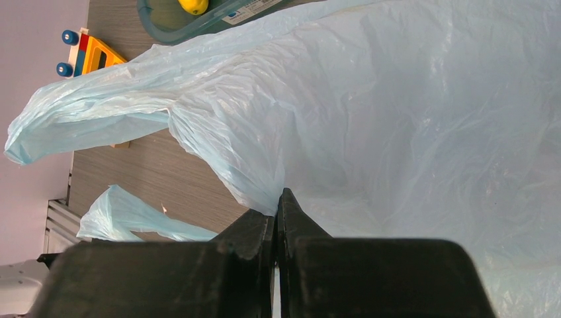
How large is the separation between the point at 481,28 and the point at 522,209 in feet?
0.582

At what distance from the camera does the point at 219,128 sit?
12.4cm

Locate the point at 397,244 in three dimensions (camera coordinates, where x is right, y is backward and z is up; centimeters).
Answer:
(1.4, -3.5, -1.0)

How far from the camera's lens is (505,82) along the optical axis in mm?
265

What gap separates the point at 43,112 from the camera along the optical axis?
0.514ft

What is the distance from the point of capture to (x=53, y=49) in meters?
0.652

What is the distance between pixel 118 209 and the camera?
23.3 centimetres

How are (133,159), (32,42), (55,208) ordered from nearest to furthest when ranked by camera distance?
1. (133,159)
2. (32,42)
3. (55,208)

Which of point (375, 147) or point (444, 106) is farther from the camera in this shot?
point (444, 106)

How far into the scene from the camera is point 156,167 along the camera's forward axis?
52.5 cm

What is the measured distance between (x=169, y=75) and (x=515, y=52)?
300 mm

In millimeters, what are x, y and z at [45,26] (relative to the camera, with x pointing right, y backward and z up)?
(-526, -630, 297)

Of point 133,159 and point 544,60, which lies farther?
point 133,159

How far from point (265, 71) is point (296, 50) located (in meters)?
0.036

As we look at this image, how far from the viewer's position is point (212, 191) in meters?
0.464

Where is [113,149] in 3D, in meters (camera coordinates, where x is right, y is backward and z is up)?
(-0.348, -0.586, 0.022)

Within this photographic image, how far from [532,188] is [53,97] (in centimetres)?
39.1

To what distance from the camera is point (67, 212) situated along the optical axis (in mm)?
673

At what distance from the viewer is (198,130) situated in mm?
123

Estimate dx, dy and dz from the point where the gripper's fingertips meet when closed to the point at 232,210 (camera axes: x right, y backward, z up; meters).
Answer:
(-0.074, -0.295, -0.061)

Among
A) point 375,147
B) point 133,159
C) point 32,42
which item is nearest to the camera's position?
point 375,147

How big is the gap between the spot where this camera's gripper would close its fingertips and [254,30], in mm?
107

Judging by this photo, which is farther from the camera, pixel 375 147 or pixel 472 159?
pixel 472 159

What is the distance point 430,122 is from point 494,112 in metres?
0.064

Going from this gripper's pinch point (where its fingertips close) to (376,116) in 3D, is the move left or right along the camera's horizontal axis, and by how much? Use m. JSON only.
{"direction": "right", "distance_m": 0.083}

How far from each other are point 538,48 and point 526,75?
25 mm

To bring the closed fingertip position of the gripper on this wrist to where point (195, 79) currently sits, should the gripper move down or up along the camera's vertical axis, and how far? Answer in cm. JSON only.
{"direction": "up", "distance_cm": 6.1}
